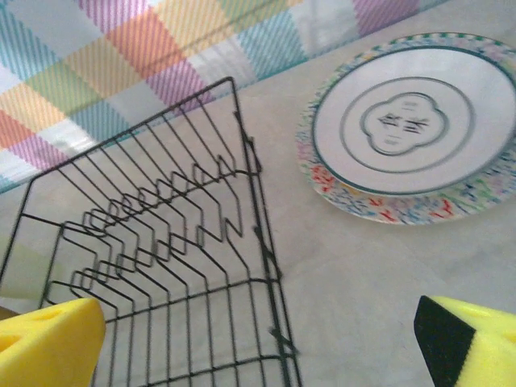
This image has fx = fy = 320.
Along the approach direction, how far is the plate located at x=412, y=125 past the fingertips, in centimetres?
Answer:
approximately 27.6 cm
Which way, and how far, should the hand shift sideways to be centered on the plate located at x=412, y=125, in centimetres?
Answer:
right 17.0 cm
